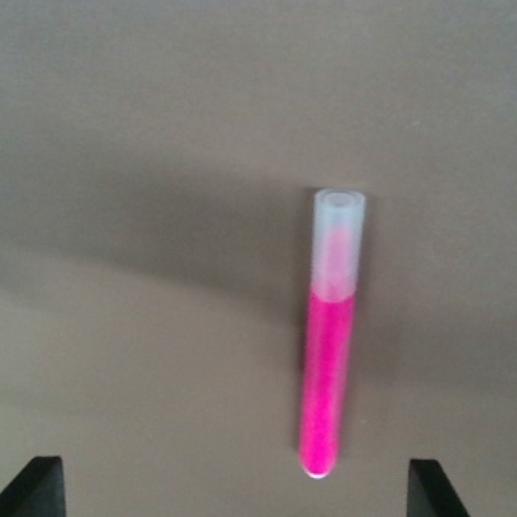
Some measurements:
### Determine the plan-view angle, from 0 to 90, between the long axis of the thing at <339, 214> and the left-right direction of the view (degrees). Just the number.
90

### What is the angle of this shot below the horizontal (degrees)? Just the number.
56

